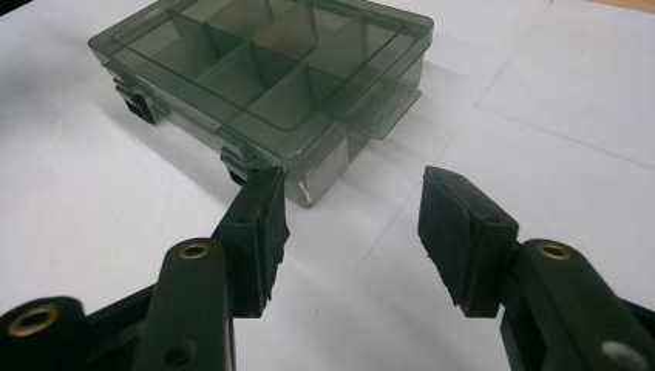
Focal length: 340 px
Give an estimate of the distance between the box seen at column 266, row 73 and pixel column 78, row 152. [centimeters]
Answer:
About 14.7 centimetres.
What distance is there between pixel column 325, row 25 and pixel column 439, row 333, in centimeters?
Answer:
~21.9 centimetres
How far is pixel column 439, row 333 from me, looking through this camera, in centimeters?
Answer:
14.9 centimetres.
Tell me whether pixel column 272, row 215 is closer to the camera than the box seen at column 266, row 73.
Answer:
Yes
For this image, determine the depth of pixel column 107, row 99. [centimeters]
Answer:
The depth is 26.9 centimetres.
In terms of distance to the camera, which is greater: pixel column 78, row 152 or pixel column 64, row 79?
Answer:
pixel column 64, row 79
How far from the camera would you say pixel column 325, row 25 is, in centimeters?
Answer:
Estimated at 25.2 centimetres.
Please give distance of pixel column 107, row 99 from pixel column 64, row 79. [centimeters]
Answer:
My estimate is 6.3 centimetres.
